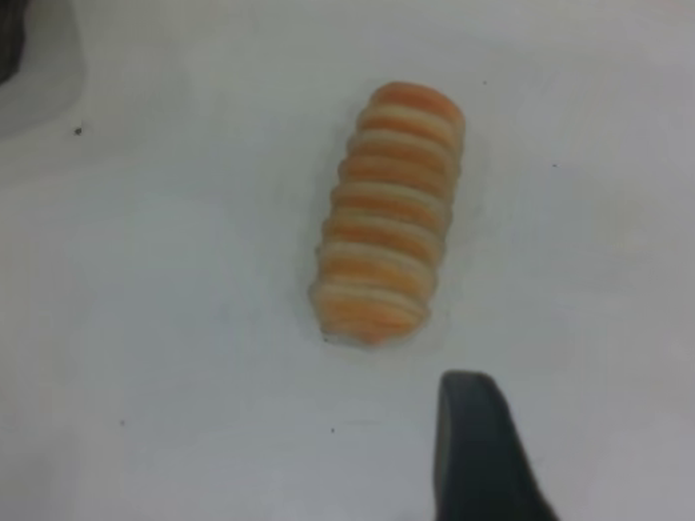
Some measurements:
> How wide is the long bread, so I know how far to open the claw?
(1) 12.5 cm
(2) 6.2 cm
2
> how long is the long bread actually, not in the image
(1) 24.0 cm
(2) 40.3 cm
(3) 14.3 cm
3
